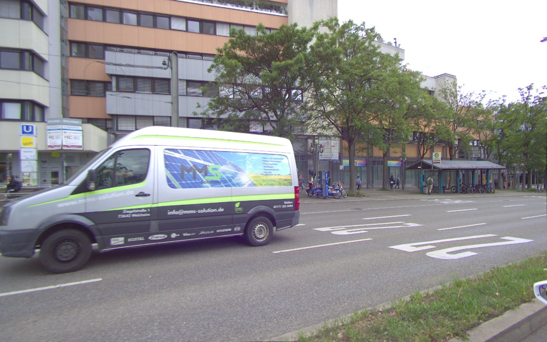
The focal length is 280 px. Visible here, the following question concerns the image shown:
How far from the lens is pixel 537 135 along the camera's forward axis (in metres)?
38.8

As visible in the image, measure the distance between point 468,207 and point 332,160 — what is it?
19.7 m

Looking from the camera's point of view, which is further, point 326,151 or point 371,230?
point 326,151

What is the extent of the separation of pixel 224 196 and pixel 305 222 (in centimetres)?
236

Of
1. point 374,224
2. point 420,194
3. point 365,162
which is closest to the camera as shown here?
point 374,224

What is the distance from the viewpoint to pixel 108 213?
16.2 feet

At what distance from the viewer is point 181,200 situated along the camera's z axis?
5602 mm

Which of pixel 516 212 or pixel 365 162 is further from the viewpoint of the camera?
pixel 365 162

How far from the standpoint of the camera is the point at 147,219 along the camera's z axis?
5266 mm

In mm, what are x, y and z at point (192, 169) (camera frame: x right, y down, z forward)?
(-1704, -76, 5765)

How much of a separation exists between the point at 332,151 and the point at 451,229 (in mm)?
22842

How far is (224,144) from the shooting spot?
6.24 metres

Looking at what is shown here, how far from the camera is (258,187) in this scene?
6572mm

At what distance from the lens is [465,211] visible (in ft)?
43.8

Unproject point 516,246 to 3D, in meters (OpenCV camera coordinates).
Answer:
(5.25, 1.55, 6.10)

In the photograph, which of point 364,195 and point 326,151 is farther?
point 326,151

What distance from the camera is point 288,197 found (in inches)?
277

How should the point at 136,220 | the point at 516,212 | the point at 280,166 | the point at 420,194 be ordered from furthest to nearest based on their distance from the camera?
the point at 420,194
the point at 516,212
the point at 280,166
the point at 136,220

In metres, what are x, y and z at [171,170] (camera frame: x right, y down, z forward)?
(-2.11, -0.05, 5.69)

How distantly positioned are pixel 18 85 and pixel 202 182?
82.9 ft

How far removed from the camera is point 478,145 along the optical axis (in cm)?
4476

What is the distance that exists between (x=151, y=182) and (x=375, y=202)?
1530 cm

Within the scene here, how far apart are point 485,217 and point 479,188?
25404 millimetres
